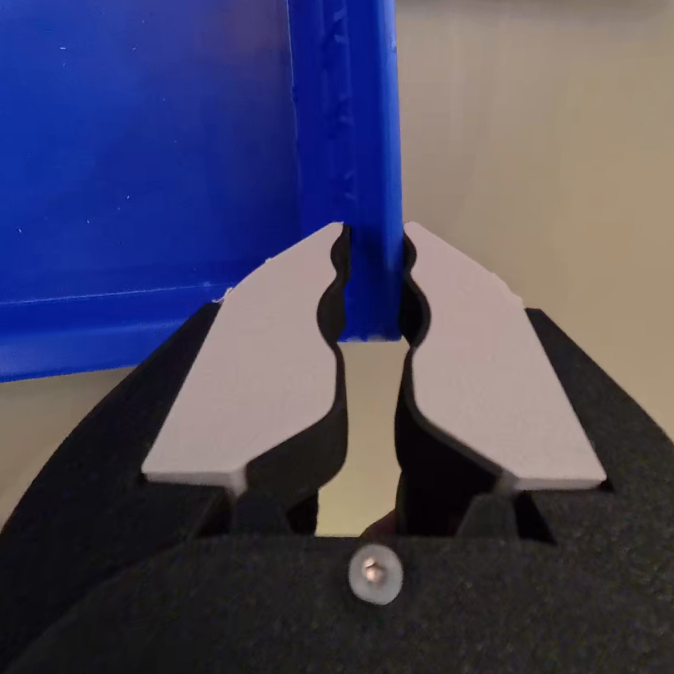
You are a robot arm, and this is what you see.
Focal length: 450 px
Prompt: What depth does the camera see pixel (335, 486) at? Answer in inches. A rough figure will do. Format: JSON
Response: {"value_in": 10}

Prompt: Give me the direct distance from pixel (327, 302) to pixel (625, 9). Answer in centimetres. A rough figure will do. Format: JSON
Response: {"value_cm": 25}

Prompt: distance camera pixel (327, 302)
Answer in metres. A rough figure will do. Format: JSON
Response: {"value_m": 0.10}

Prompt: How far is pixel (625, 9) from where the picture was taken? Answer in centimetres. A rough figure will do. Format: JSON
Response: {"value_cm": 20}

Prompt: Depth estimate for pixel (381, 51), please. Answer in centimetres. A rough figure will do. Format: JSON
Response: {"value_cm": 10}

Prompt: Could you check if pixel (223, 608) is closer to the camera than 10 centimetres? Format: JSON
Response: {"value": true}

